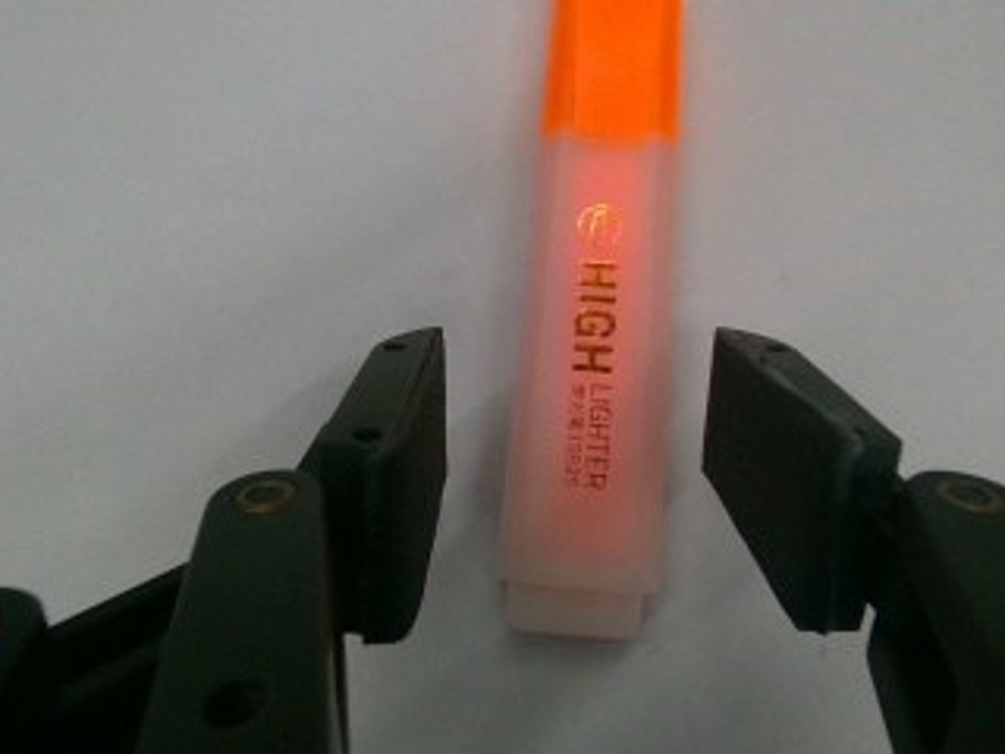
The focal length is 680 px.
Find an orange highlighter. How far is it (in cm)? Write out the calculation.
Location: (582, 501)
Edge pixels: (525, 313), (666, 320)
Size in the image = √((666 - 525)² + (320 - 313)²) = 141 px
True size ≈ 2.0 cm
Distance = focal length × true size / size in the image = 680 × 2.0 / 141 = 9.6 cm
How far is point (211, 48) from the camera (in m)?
0.13
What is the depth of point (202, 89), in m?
0.13
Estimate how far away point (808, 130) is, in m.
0.13
